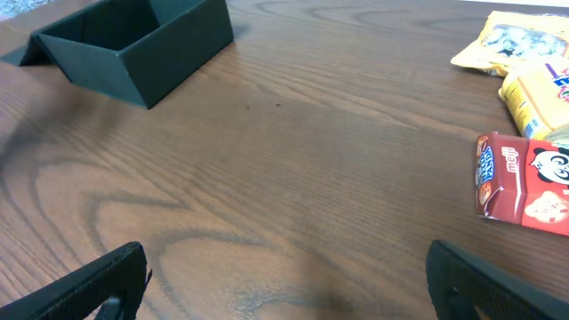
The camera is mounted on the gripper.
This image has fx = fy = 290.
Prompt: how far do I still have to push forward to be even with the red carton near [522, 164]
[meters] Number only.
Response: 0.11

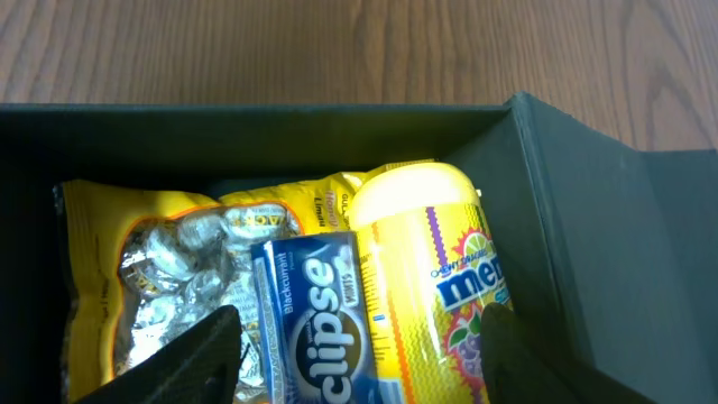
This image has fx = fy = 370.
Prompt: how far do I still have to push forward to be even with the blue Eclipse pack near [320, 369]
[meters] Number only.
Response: 0.02

